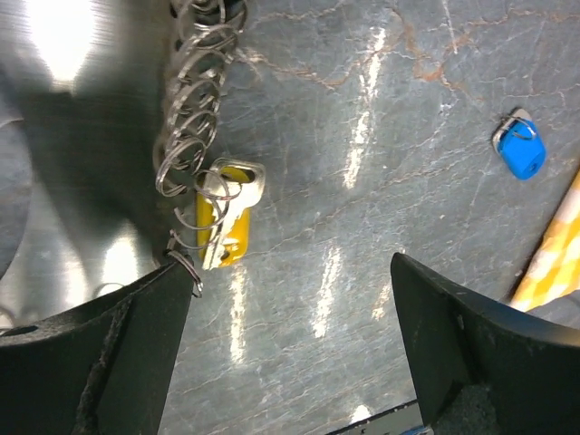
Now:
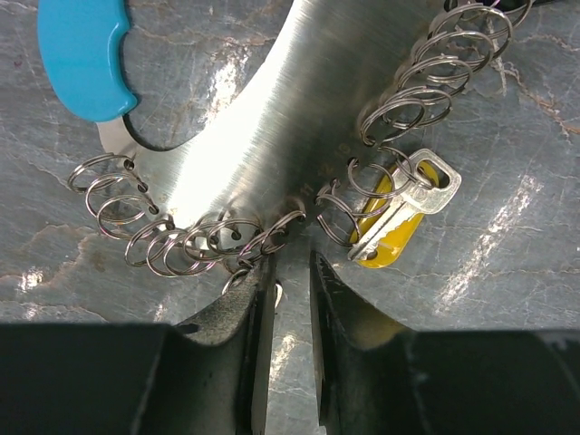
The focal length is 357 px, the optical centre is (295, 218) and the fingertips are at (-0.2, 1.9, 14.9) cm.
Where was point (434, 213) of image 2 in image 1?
[257, 201]
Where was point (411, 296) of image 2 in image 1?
[277, 264]
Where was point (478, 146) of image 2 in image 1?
[264, 131]
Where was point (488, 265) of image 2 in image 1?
[324, 212]
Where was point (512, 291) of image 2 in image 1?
[352, 219]
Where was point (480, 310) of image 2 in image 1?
[336, 244]
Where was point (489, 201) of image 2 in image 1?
[298, 167]
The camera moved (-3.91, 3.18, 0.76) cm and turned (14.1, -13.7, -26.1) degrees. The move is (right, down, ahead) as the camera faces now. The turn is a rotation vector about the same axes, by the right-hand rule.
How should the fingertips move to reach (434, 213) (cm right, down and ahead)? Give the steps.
In image 1: (257, 201)
Lens distortion: small
With the camera's turn undone = (257, 201) rotated by (-14.1, 13.7, 26.1) degrees = (332, 291)
Parallax in x = 332 − 434 = -102 px
Pixels from centre = 332 − 295 = 37 px
Depth = (focal length × move right − pixels from centre × move ahead) ÷ parallax = (357 × (-3.91) − 37 × 0.76) ÷ (-102) = (-1395.87 − 28.12) ÷ (-102) = -1423.99 ÷ (-102) = 14.0 cm
Right of the camera = (x − centre x) × depth ÷ focal length = (434 − 295) × 14.0 ÷ 357 = 5.5 cm
Down from the camera = (y − centre y) × depth ÷ focal length = (213 − 218) × 14.0 ÷ 357 = -0.2 cm
Offset = (right, down, depth) − fingertips = (5.5, -0.2, 14.0) − (-0.2, 1.9, 14.9) = (5.7, -2.1, -0.9) cm
Between the fingers? no
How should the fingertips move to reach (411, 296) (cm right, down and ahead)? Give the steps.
In image 1: (277, 264)
Lens distortion: small
With the camera's turn undone = (277, 264) rotated by (-14.1, 13.7, 26.1) degrees = (321, 362)
Parallax in x = 321 − 411 = -90 px
Pixels from centre = 321 − 295 = 26 px
Depth = (focal length × move right − pixels from centre × move ahead) ÷ parallax = (357 × (-3.91) − 26 × 0.76) ÷ (-90) = (-1395.87 − 19.76) ÷ (-90) = -1415.63 ÷ (-90) = 15.7 cm
Right of the camera = (x − centre x) × depth ÷ focal length = (411 − 295) × 15.7 ÷ 357 = 5.1 cm
Down from the camera = (y − centre y) × depth ÷ focal length = (296 − 218) × 15.7 ÷ 357 = 3.4 cm
Offset = (right, down, depth) − fingertips = (5.1, 3.4, 15.7) − (-0.2, 1.9, 14.9) = (5.3, 1.5, 0.8) cm
Between the fingers? no
